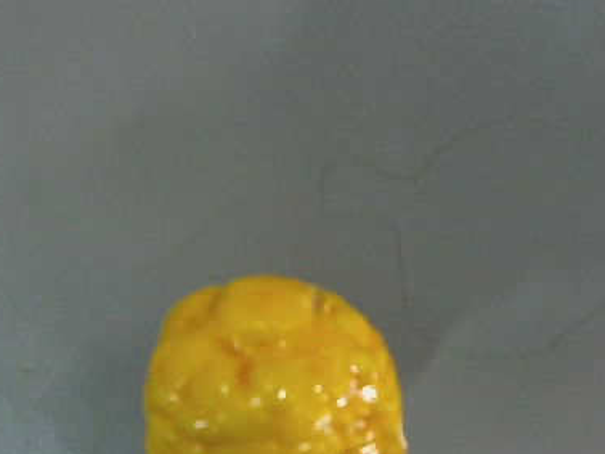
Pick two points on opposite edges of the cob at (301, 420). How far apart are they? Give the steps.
True size ≈ 4.9 cm
Endpoints: (145, 420), (403, 420)
Size in pixels = 403 - 145 = 258 px
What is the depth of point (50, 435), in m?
0.219
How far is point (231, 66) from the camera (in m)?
0.196
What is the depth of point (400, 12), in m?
0.189
